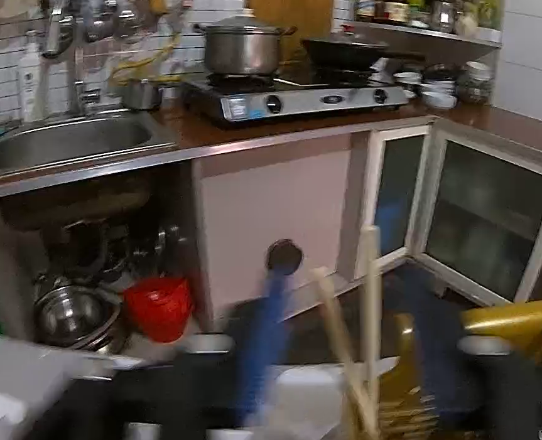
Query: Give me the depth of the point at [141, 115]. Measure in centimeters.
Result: 111
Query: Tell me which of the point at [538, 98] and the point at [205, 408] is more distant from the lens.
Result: point at [538, 98]
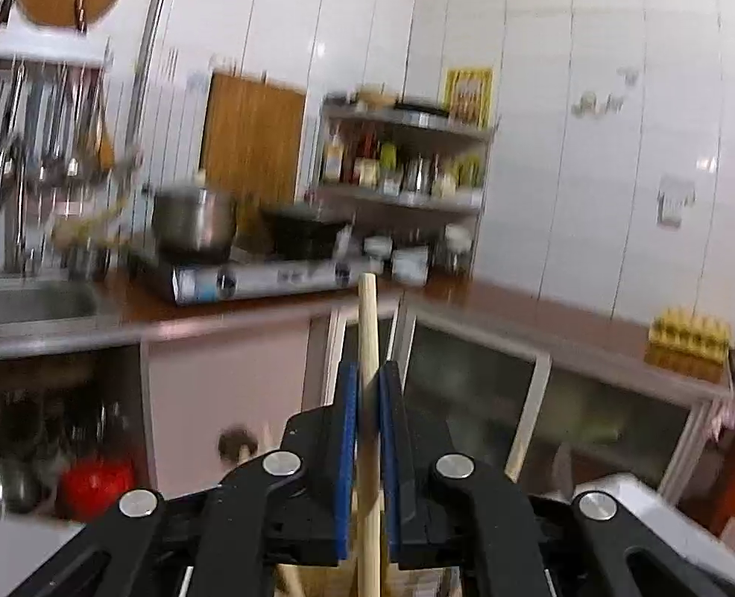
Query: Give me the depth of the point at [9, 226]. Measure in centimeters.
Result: 103
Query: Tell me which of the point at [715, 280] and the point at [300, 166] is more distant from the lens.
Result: point at [300, 166]
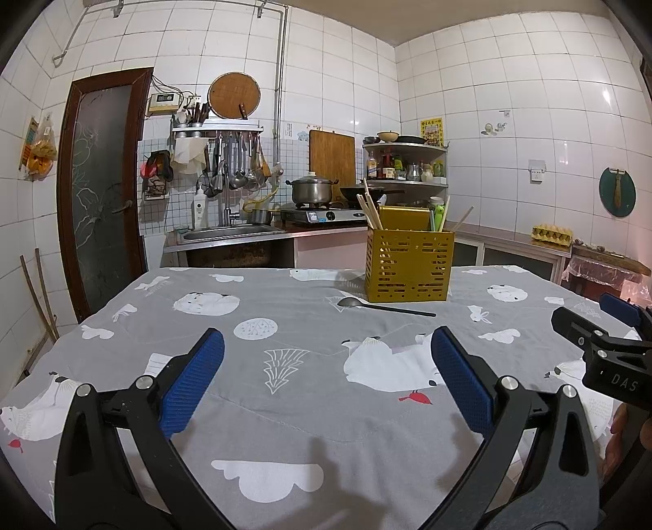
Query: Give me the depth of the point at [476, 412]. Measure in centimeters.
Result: 6
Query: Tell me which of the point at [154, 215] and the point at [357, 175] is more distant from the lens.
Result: point at [357, 175]
